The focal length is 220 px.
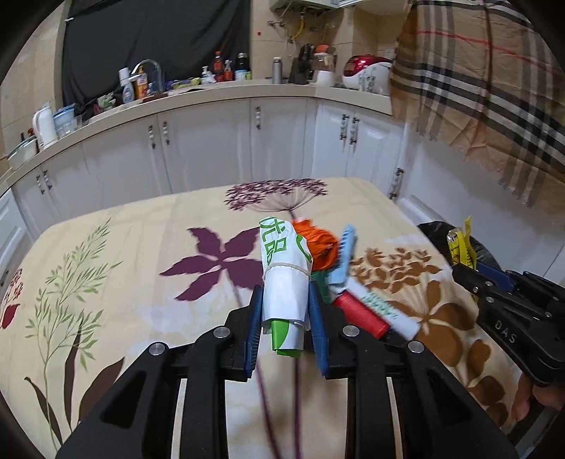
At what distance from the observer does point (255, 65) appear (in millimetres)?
1145

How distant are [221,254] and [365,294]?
158 millimetres

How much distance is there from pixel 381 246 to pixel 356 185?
16.3 cm

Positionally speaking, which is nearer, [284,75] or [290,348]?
[290,348]

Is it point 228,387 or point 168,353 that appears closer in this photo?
point 168,353

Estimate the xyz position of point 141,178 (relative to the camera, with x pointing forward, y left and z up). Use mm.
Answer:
(866, 709, 290)

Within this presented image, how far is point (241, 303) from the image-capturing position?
188 mm

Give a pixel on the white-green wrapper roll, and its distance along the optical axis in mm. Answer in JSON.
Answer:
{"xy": [284, 279], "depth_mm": 111}

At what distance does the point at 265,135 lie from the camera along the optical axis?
99.4 cm

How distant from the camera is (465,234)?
147 mm

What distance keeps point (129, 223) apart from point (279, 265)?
0.972 feet

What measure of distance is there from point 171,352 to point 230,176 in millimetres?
1096

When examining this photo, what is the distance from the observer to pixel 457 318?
16.3 cm

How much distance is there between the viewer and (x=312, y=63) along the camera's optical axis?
3.346 ft

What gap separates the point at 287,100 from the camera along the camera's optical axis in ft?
2.989

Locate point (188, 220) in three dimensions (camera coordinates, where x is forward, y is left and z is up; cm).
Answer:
(28.5, 13.7, 2.4)

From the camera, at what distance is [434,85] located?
13.49 inches
